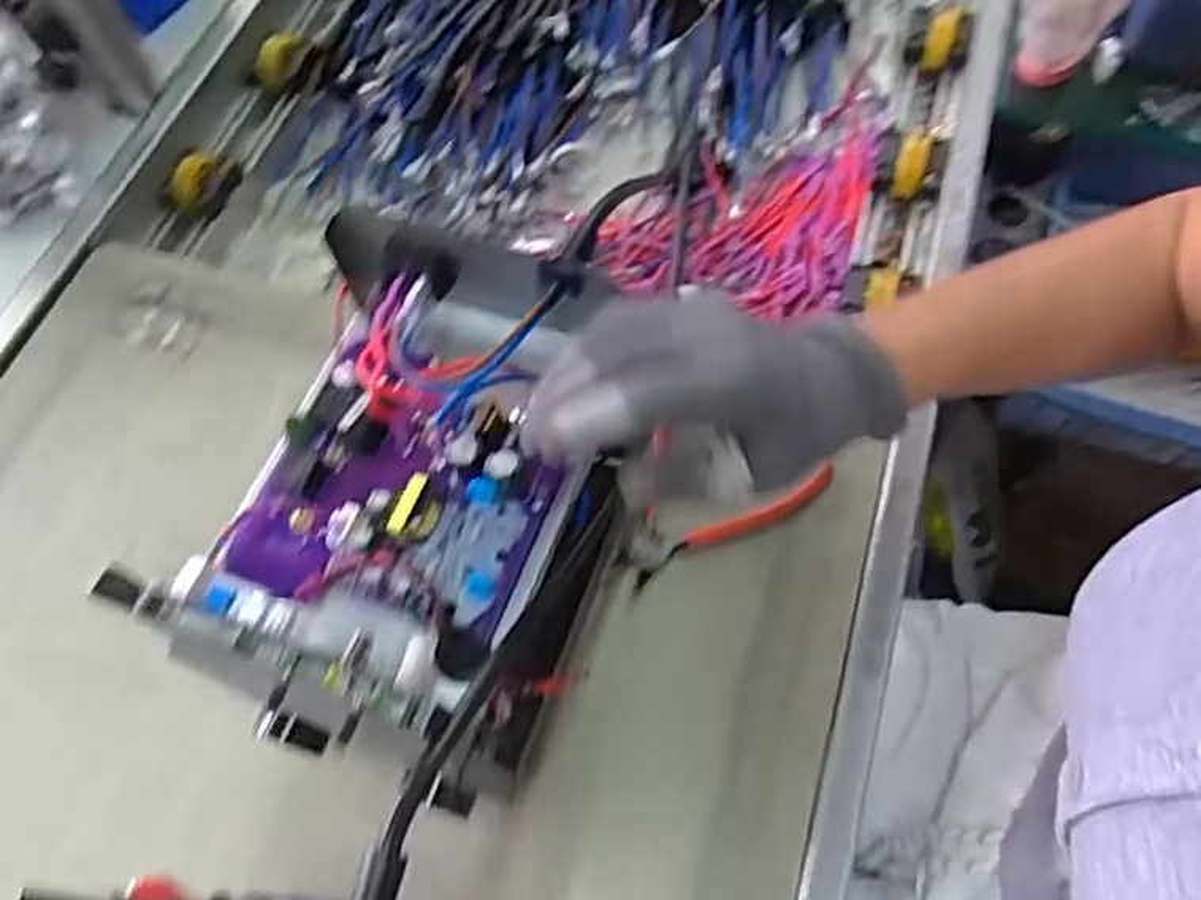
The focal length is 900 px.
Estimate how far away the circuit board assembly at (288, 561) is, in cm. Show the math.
Edge pixels: (109, 567), (496, 794)
True size ≈ 19.5 cm
Apparent size = sqrt((496 - 109)^2 + (794 - 567)^2) = 449 px
Depth = focal length * true size / apparent size = 900 * 19.5 / 449 = 39.1 cm
